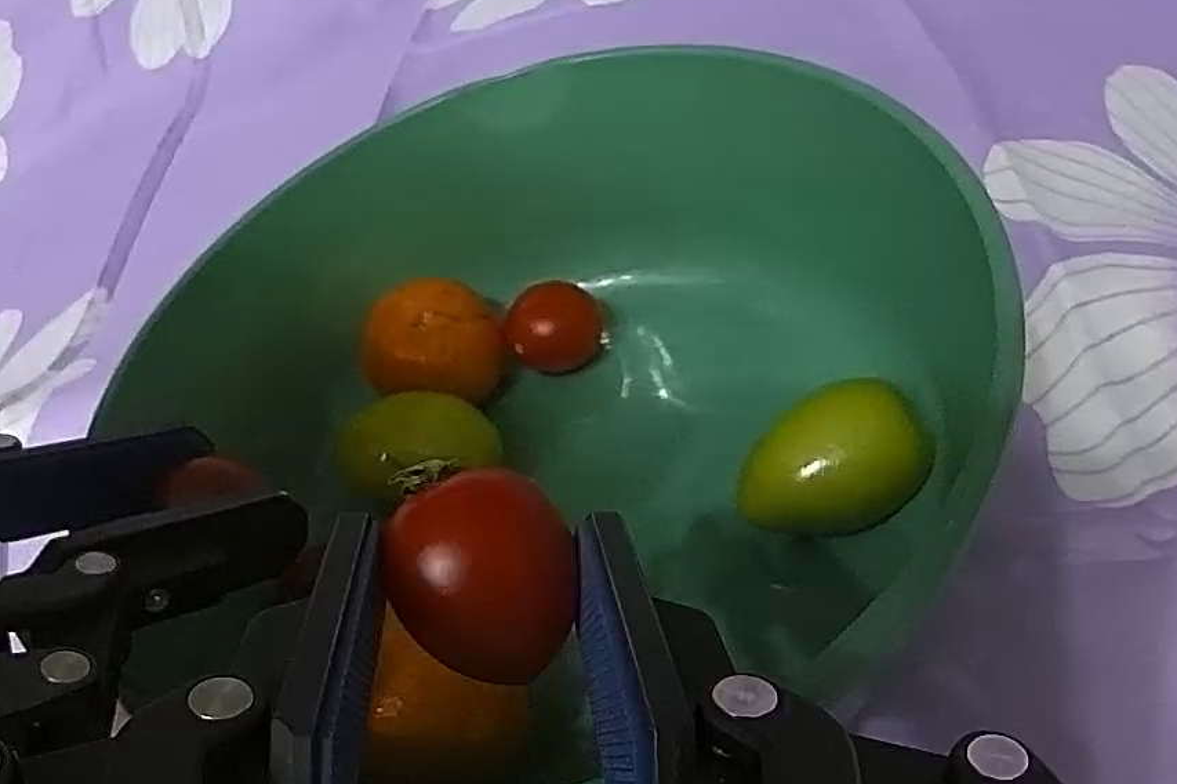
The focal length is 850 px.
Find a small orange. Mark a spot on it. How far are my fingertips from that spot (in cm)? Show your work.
Where the fingertips would meet: at (486, 555), depth: about 12.9 cm
Small orange: at (432, 334), depth: about 23.8 cm
Ahead = object depth - fingertip depth = 23.8 - 12.9 = 10.9 cm
Right of the fingertips: about -1.4 cm
Down from the fingertips: about -3.3 cm
Straight-line distance = sqrt(ahead^2 + right^2 + down^2) = sqrt(10.9^2 + (-1.4)^2 + (-3.3)^2) = 11.5 cm
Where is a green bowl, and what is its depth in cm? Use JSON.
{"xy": [770, 228], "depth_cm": 21.9}
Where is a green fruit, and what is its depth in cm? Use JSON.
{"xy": [846, 453], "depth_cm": 16.6}
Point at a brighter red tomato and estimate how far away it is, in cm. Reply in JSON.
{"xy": [479, 558], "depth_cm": 10.7}
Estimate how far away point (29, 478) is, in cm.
15.1
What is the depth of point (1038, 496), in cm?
16.8
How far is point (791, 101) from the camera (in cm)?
19.4
